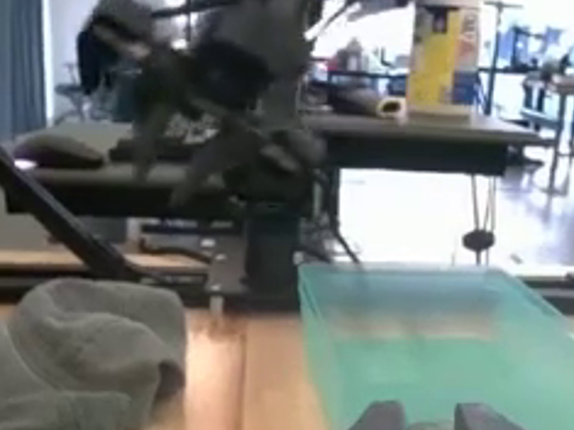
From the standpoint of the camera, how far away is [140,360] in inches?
20.03

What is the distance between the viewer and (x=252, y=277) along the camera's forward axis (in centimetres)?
76.7

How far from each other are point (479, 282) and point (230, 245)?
33.9 cm

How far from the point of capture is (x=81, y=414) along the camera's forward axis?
427 millimetres

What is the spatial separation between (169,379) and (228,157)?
0.164 metres

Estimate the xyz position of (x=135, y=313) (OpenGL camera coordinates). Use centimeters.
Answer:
(-10.9, -7.4, -58.9)

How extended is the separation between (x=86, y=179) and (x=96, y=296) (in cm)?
48.0

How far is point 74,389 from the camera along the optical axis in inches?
19.49

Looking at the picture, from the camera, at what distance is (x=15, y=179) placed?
760 millimetres

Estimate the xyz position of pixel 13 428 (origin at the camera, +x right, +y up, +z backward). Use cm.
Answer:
(-13.7, -10.9, -40.4)

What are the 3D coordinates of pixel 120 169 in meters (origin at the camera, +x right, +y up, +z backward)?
(-0.217, 0.056, -1.090)

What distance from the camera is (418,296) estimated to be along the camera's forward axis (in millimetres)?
638

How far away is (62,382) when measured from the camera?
494 millimetres

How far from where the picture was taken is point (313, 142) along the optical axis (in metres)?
0.606

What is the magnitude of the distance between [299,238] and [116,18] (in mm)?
297

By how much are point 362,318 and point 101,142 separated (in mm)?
711

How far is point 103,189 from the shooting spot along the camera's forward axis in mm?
1041
